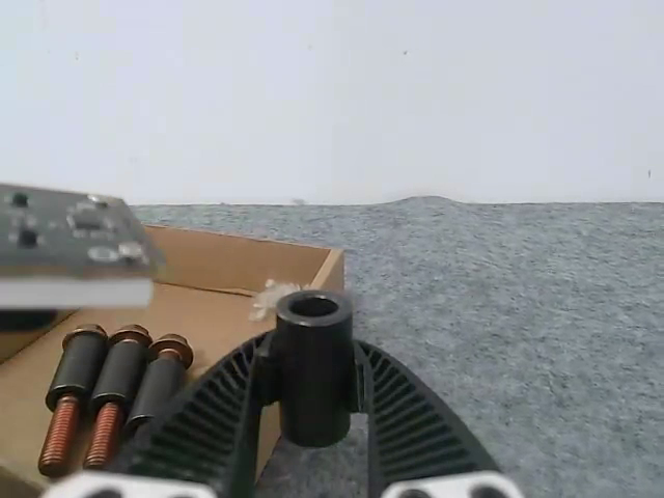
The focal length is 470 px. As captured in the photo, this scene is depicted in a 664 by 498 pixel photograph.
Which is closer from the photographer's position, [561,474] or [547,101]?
[561,474]

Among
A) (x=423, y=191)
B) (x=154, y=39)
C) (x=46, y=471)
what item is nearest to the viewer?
(x=46, y=471)

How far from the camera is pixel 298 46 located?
379 mm

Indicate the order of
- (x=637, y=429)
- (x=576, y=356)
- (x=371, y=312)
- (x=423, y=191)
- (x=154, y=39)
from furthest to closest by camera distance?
(x=423, y=191) > (x=154, y=39) > (x=371, y=312) > (x=576, y=356) > (x=637, y=429)

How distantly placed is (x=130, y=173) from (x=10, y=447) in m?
0.29

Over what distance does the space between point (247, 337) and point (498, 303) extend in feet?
0.49

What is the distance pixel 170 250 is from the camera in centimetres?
28.1

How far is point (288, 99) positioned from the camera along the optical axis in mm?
397

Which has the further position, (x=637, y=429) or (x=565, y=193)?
(x=565, y=193)

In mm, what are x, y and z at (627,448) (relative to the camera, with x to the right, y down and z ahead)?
(113, 79, 186)

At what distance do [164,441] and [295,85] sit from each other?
35.4 centimetres

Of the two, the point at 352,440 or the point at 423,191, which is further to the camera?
the point at 423,191

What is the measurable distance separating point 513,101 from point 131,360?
1.156 feet

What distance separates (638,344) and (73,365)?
27.4cm

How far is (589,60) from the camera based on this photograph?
385 mm

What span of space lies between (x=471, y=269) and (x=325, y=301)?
21.7cm

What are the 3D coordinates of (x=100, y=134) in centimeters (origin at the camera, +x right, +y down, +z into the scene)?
(-21.1, -10.0, 40.9)

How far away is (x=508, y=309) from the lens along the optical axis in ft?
0.90

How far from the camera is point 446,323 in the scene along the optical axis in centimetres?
26.2

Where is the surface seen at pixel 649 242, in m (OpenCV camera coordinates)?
(0.234, -0.006, 0.356)

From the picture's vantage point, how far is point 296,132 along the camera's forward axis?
1.341 feet

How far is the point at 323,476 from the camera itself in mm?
175

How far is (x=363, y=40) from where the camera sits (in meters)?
0.38
